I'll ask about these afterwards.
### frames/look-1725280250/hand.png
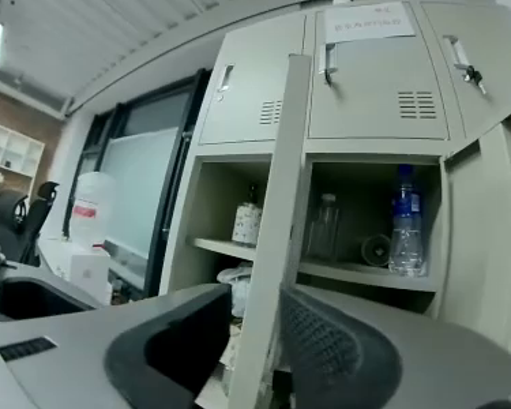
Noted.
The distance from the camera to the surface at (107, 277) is 1.26 meters.
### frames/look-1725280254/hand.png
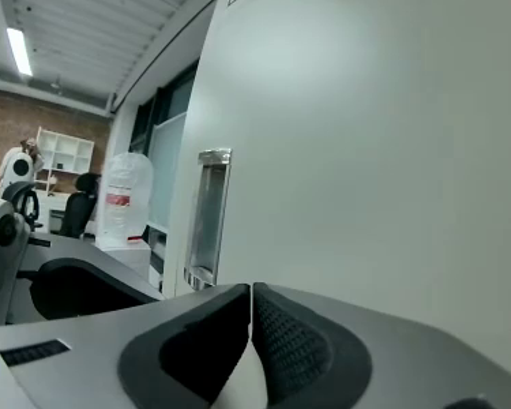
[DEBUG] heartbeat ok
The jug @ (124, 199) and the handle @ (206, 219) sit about 1.14 meters from each other.
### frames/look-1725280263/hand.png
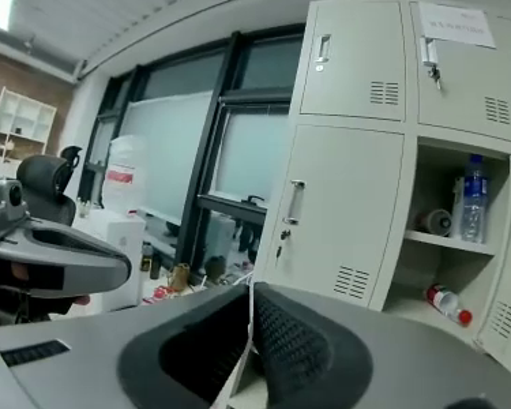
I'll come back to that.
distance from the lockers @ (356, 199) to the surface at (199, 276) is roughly 1.51 meters
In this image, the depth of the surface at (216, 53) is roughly 1.78 meters.
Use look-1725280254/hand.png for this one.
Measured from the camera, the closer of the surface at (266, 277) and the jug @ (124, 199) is the surface at (266, 277).
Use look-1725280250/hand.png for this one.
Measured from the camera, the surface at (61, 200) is 2.70 meters away.
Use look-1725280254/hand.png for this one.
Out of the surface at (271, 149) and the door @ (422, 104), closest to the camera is the door @ (422, 104).
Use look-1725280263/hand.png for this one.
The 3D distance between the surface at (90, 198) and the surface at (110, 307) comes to 2.58 meters.
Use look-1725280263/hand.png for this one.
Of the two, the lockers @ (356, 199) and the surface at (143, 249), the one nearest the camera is the lockers @ (356, 199).
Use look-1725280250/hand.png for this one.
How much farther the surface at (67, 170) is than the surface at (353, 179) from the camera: 2.23 meters.
